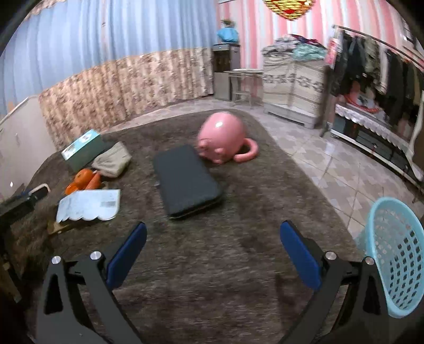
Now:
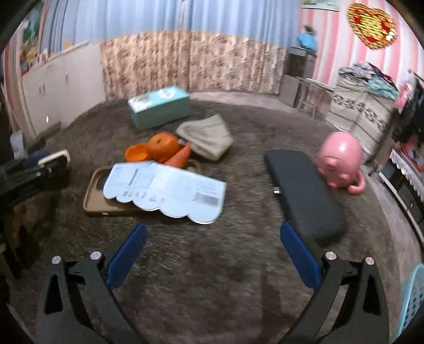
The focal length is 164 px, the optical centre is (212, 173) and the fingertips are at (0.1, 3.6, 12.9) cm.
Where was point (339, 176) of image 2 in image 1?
[215, 152]
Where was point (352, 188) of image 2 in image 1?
[237, 157]
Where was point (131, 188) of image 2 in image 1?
[68, 211]
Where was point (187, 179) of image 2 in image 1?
[96, 194]
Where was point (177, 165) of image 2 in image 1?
[91, 188]
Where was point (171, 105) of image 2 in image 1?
[88, 146]
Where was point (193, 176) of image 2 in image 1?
[100, 191]
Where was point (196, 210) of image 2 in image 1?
[102, 212]
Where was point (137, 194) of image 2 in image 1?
[70, 213]
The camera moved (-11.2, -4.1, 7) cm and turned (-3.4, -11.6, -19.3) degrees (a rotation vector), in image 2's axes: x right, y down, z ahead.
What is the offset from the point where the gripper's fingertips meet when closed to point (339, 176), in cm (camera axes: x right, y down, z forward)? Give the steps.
Match in image 1: (215, 152)
Lens distortion: too large to triangulate
Estimated depth ≈ 18.3 cm
Right of the camera ≈ 18.1 cm
Down from the camera ≈ 0.4 cm
Offset = (right, down, depth) - fingertips = (18.1, 0.4, 18.3) - (0.1, 3.6, 12.9) = (18.0, -3.2, 5.4) cm
Between the fingers? no
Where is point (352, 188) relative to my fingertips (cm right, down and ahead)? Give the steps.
Match in image 1: (237, 157)
Lens distortion: too large to triangulate
Estimated depth ≈ 18.3 cm
Right of the camera ≈ 21.7 cm
Down from the camera ≈ 2.3 cm
Offset = (right, down, depth) - fingertips = (21.7, 2.3, 18.3) - (0.1, 3.6, 12.9) = (21.6, -1.3, 5.4) cm
Between the fingers? no
